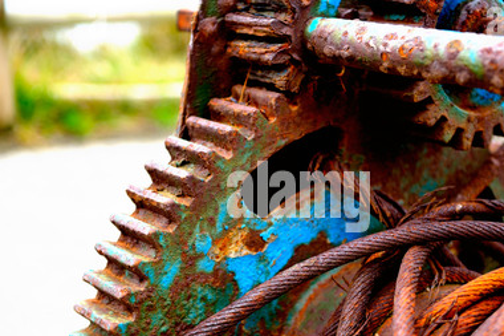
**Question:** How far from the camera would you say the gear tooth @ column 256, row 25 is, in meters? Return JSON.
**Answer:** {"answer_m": 0.894}

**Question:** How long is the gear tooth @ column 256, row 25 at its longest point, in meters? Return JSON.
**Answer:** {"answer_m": 0.056}

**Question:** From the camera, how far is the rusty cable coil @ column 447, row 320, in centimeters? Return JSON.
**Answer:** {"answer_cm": 82.5}

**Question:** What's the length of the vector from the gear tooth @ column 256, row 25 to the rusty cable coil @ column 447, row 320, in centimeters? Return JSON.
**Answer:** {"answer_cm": 28.8}

